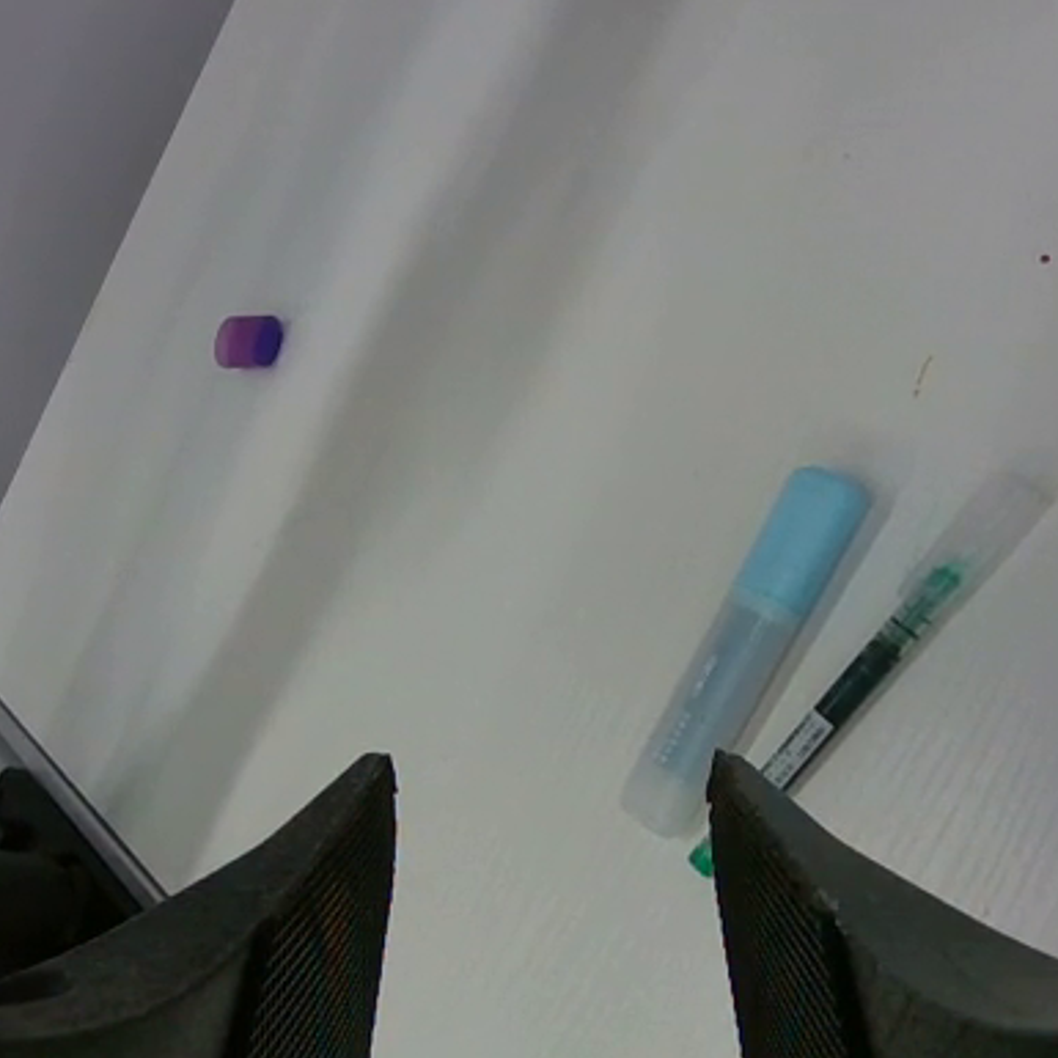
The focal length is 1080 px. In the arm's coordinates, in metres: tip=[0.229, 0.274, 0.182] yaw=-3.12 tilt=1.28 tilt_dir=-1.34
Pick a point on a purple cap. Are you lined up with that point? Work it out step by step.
Purple cap: pixel (248, 342)
Where the gripper would land, going straight down: (932, 888)
Offset right in the image ≈ -0.283 m
Offset up in the image ≈ 0.273 m
Image right, in the arm's axes = (cos(yaw), sin(yaw)) = (cos(-3.12), sin(-3.12)) = (-1.000, -0.022)
Image up, in the arm's axes = (-sin(yaw), cos(yaw)) = (0.022, -1.000)
Move = offset right × image right + offset up × image up = -0.283 × (-1.000, -0.022) + 0.273 × (0.022, -1.000) = (0.289, -0.267) m
New position = tip + move = (0.229, 0.274) + (0.289, -0.267) = (0.518, 0.007) m
Length of the move = √(0.289² + (-0.267)²) = 0.393 m
Lined up (within 0.02 m)? 0.393 ≥ 0.02, so no
